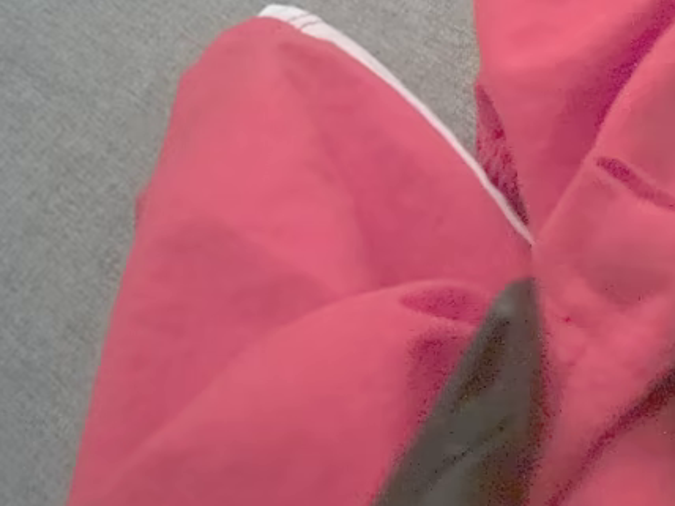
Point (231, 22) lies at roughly 24 cm from the camera.
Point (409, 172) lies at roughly 16 cm from the camera.
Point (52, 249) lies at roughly 23 cm from the camera.
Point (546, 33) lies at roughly 11 cm from the camera.
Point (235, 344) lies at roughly 13 cm from the camera.
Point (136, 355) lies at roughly 14 cm from the camera.
